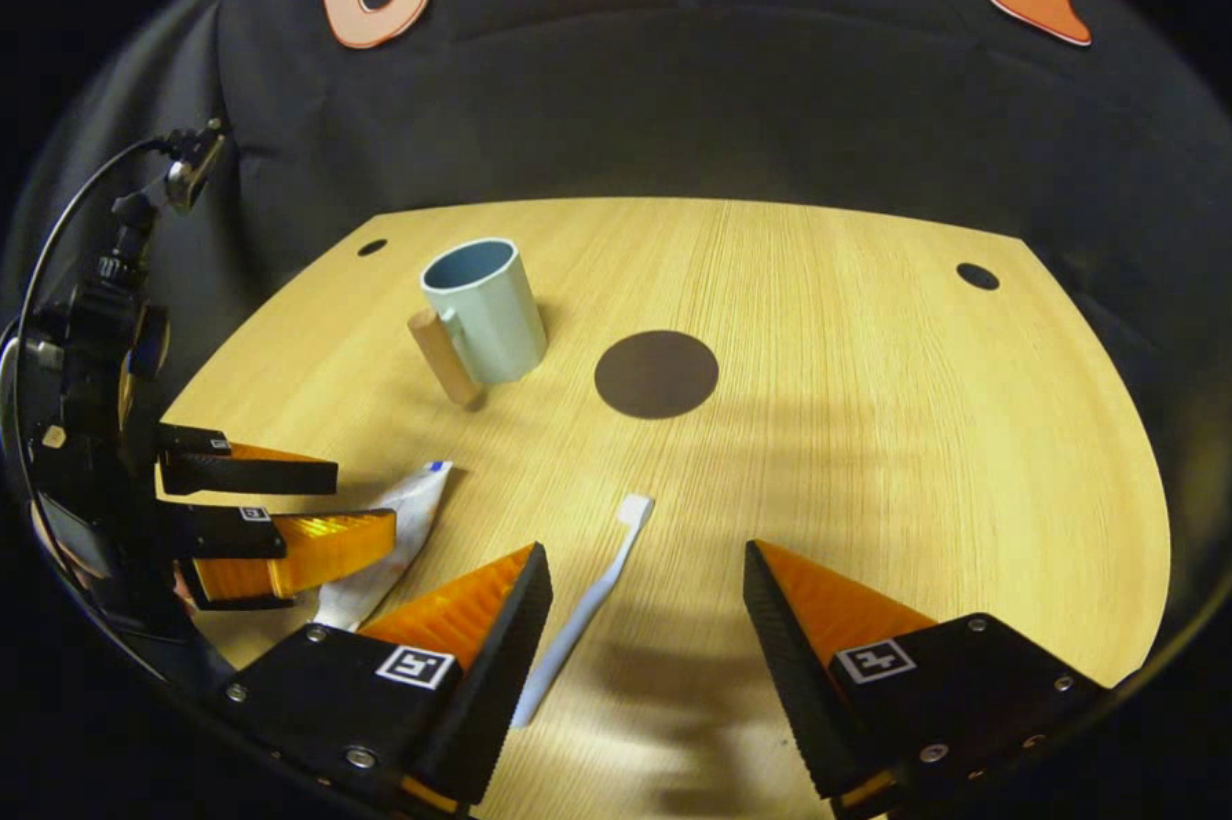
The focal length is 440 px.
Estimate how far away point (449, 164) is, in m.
0.591
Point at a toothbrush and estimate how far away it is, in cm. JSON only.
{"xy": [638, 505], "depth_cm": 22.9}
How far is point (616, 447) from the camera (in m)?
0.266
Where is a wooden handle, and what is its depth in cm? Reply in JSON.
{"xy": [430, 333], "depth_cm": 23.7}
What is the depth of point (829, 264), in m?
0.398
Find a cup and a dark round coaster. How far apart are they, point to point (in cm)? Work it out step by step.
Cup: pixel (485, 310), depth ≈ 27.4 cm
Dark round coaster: pixel (655, 374), depth ≈ 30.9 cm
Offset in the image plane ≈ 12.2 cm
Depth offset = 30.9 - 27.4 = 3.5 cm
Distance = √(offset in the image plane² + depth offset²) = √(12.2² + 3.5²) = 12.7 cm
